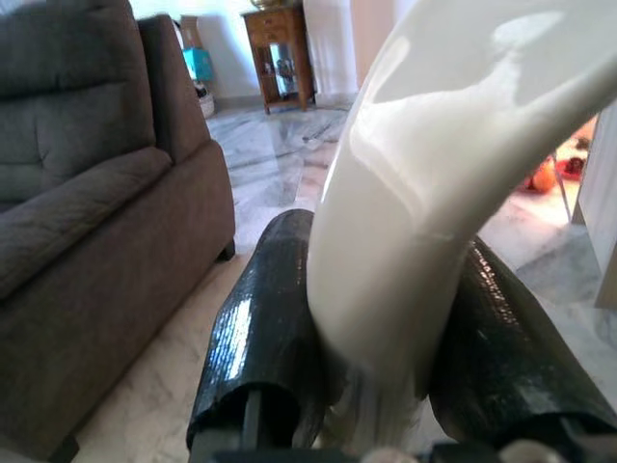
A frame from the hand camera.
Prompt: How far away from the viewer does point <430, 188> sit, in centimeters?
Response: Estimated at 7.6 cm.

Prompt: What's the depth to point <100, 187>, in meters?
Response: Approximately 0.923 m.

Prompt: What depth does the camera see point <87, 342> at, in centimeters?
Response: Around 89.2 cm.

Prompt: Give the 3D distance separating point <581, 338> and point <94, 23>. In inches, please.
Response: They're about 55.0 in apart.

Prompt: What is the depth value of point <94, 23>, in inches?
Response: Roughly 35.9 in.

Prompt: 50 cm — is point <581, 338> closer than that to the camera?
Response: no

